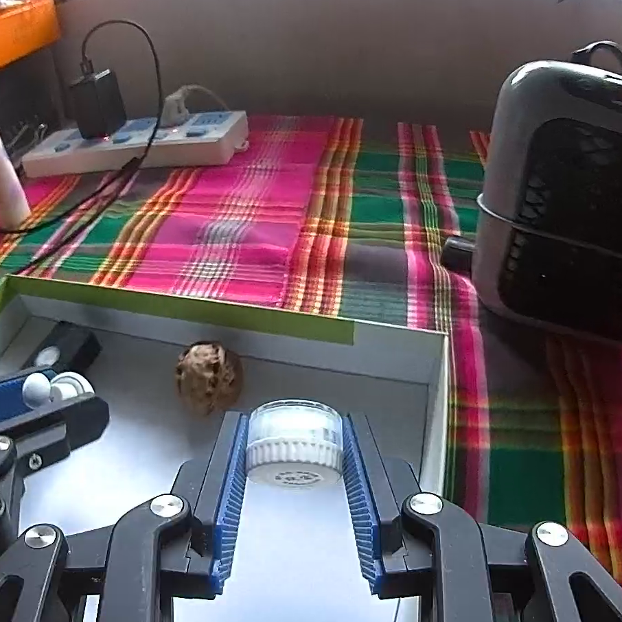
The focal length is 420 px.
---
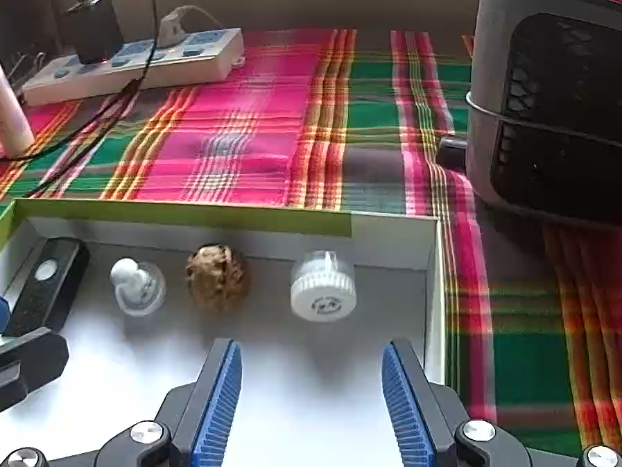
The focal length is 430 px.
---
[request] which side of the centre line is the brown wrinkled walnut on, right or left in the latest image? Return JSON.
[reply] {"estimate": "left"}
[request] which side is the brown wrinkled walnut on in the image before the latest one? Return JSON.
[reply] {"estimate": "left"}
